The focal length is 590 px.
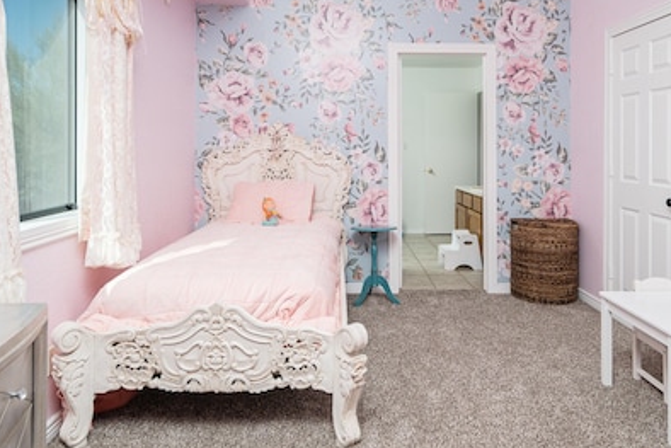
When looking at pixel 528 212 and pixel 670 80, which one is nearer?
pixel 670 80

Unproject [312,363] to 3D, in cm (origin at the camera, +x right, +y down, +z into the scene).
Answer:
(-8, 53, 222)

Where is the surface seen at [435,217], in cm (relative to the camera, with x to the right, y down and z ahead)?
(146, -10, 836)

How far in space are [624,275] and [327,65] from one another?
2.70 meters

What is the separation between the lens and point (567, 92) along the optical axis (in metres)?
4.49

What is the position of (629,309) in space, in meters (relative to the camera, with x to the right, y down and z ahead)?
(1.23, 0.36, 2.32)

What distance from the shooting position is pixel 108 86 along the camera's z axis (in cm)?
283

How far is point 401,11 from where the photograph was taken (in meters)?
4.59

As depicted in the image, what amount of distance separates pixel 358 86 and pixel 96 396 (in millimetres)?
3015

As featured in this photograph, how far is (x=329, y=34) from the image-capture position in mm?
4639

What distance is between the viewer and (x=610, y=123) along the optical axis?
150 inches

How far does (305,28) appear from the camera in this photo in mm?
4645

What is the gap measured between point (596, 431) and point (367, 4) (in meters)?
3.59

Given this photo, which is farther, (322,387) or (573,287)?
(573,287)

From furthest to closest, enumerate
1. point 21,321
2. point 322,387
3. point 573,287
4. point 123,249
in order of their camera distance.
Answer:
1. point 573,287
2. point 123,249
3. point 322,387
4. point 21,321

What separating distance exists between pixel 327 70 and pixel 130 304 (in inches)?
110

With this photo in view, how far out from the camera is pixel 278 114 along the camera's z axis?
4703mm

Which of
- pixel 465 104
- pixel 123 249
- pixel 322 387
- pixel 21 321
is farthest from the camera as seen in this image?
pixel 465 104

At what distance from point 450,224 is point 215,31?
15.4ft

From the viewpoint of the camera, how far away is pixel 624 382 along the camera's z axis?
2.64 metres

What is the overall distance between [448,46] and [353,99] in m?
0.86

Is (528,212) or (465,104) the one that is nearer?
(528,212)

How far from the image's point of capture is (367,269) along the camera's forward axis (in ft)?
15.6
